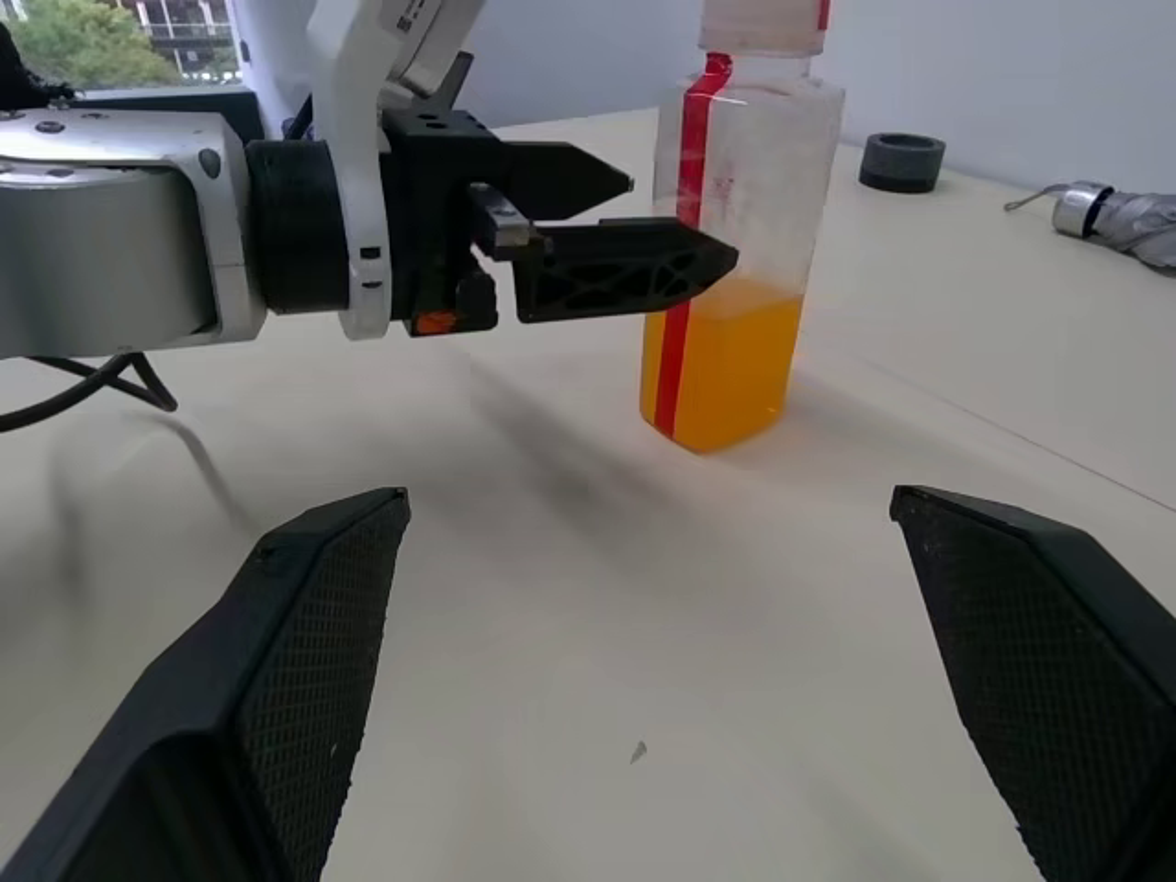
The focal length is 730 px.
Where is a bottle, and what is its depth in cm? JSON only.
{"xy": [748, 133], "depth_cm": 23.2}
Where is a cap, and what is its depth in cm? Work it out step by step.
Position in the image: (798, 35)
Edge pixels: (702, 28), (825, 28)
Apparent size = 825 - 702 = 123 px
True size ≈ 4.1 cm
Distance = focal length × true size / apparent size = 730 × 4.1 / 123 = 24.3 cm
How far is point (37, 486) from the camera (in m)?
0.271
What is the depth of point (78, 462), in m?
0.283
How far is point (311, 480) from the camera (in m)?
0.274
